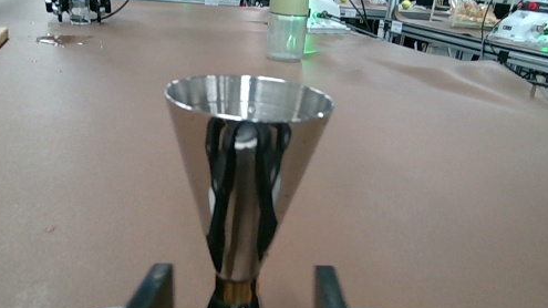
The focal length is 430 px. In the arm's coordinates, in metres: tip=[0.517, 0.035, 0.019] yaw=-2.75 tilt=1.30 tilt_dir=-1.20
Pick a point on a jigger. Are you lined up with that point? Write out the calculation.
Jigger: at (245, 185)
Going straight down, the gripper lands at: (243, 285)
Offset right in the image: about -0.001 m
Offset up in the image: about -0.028 m, ignoring height (the point only appears above the landing spot because of the viewpoint)
Image right, in the arm's axes = (cos(yaw), sin(yaw)) = (cos(-2.75), sin(-2.75)) = (-0.924, -0.382)
Image up, in the arm's axes = (-sin(yaw), cos(yaw)) = (0.382, -0.924)
Move = offset right * image right + offset up * image up = -0.001 * (-0.924, -0.382) + (-0.028) * (0.382, -0.924) = (-0.010, 0.026) m
New position = tip + move = (0.517, 0.035) + (-0.010, 0.026) = (0.507, 0.061) m
Distance to move = sqrt((-0.010)^2 + 0.026^2) = 0.028 m
Lined up (within 0.02 m)? 0.028 >= 0.02, so no
